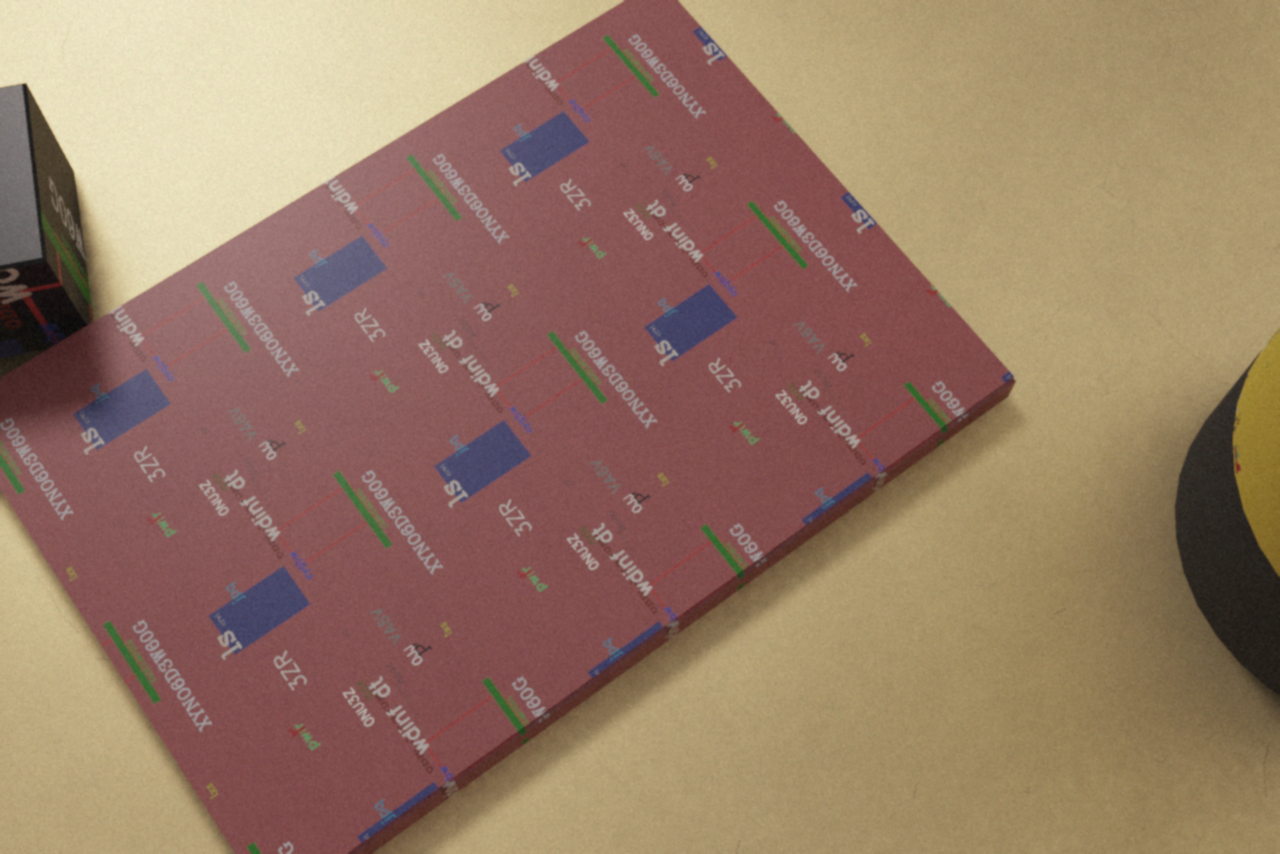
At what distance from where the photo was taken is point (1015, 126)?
429 millimetres

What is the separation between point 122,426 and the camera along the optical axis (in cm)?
38.5

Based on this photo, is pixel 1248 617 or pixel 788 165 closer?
pixel 1248 617

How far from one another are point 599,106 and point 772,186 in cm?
4.6

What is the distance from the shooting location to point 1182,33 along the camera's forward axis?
440 millimetres

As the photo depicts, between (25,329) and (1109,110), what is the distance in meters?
0.26

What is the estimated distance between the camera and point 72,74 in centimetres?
43.1

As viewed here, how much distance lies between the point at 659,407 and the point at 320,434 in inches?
2.91

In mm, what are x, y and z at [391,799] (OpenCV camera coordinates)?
(-50, 75, 355)

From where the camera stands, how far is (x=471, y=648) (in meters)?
0.37

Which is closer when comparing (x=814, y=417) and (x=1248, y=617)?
(x=1248, y=617)

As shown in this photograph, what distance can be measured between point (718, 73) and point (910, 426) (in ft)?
0.33

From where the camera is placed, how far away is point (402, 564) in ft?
1.23

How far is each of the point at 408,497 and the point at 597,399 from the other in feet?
0.15

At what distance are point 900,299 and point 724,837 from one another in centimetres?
12.6

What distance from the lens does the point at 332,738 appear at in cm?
36.0

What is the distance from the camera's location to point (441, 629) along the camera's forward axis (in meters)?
0.37

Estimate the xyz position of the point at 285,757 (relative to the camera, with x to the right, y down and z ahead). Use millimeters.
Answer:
(-72, 67, 358)

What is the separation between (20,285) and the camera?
37.4 centimetres

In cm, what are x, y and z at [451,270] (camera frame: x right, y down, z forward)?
(-4.3, -3.5, 40.1)
